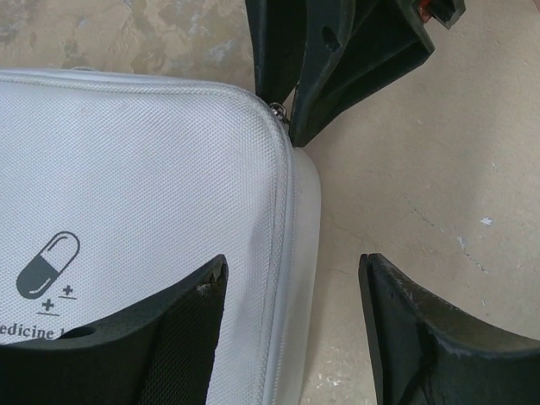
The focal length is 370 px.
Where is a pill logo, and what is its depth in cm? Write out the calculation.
Pixel: (49, 262)
Endpoints: (21, 294), (74, 235)
Size in the image = √((74 - 21)² + (294 - 235)²) = 79 px
Physical size ≈ 4.2 cm
Depth = focal length × physical size / size in the image = 370 × 4.2 / 79 = 19.7 cm
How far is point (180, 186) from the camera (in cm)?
18.6
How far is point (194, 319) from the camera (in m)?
0.104
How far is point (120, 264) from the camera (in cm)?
18.9
